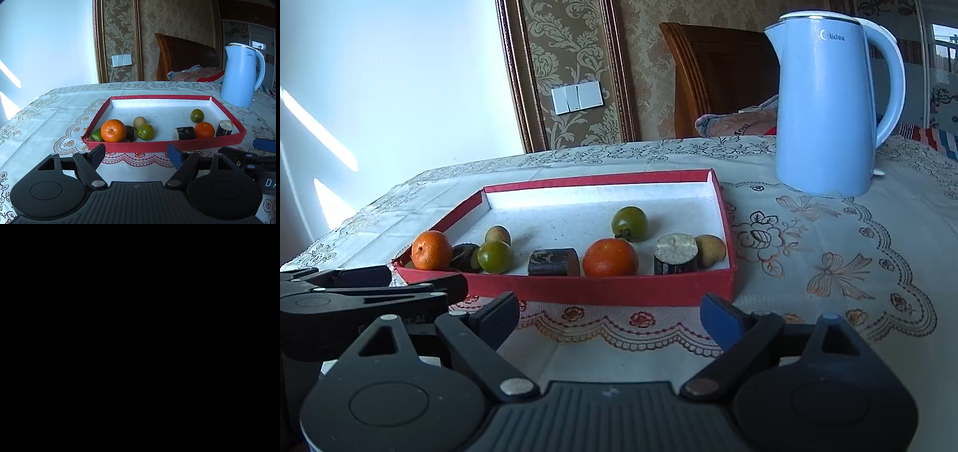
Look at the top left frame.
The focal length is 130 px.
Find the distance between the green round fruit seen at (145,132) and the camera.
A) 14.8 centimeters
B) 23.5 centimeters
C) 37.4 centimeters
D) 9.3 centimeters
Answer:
B
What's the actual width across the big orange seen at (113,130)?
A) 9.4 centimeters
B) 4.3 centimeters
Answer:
B
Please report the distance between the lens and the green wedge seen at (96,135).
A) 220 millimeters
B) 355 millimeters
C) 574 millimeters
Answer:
A
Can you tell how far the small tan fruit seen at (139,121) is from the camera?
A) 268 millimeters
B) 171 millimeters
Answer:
A
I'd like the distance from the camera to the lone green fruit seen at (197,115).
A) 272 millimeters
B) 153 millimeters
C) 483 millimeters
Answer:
A
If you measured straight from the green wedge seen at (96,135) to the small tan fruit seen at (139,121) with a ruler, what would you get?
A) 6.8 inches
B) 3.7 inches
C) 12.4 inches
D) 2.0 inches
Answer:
B
